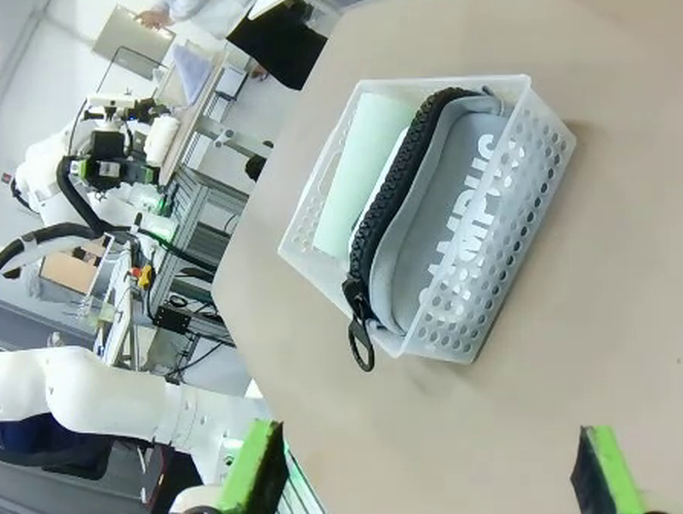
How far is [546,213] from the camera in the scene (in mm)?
390

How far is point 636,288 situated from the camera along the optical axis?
0.994 ft

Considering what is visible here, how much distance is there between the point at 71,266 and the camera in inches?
108.63

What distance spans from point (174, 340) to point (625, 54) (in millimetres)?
2537

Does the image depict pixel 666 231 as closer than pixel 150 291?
Yes

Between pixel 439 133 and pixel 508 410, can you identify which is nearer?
pixel 508 410

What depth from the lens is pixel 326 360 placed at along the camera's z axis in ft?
1.923

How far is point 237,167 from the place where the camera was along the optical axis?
3165 mm

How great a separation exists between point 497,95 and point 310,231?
281mm

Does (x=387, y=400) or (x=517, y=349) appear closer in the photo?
(x=517, y=349)

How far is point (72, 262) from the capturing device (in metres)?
2.772

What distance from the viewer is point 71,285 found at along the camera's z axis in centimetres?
272.5

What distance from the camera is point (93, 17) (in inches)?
151.87

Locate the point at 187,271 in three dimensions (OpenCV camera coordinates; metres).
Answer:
(-0.622, 0.057, 2.173)

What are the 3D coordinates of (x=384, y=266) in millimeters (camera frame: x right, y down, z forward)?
(29, 7, 381)

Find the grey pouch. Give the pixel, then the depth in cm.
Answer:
(420,216), 39.8 cm

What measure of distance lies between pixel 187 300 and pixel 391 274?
2051 millimetres

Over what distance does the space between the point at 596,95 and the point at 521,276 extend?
0.154 m
